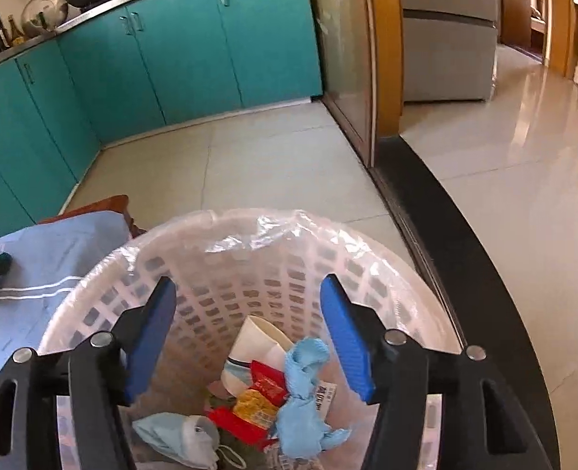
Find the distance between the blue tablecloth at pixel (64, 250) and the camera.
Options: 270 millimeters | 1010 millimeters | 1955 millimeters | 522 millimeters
270 millimeters

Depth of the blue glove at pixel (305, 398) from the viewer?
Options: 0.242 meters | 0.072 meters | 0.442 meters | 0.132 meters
0.132 meters

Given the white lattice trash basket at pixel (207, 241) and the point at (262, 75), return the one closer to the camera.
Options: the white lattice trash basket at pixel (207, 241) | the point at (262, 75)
the white lattice trash basket at pixel (207, 241)

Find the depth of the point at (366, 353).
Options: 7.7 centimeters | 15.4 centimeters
7.7 centimeters

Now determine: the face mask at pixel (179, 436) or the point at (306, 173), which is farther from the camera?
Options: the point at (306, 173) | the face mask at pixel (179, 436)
the point at (306, 173)

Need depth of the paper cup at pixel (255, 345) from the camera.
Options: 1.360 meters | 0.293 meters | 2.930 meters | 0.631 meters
0.293 meters

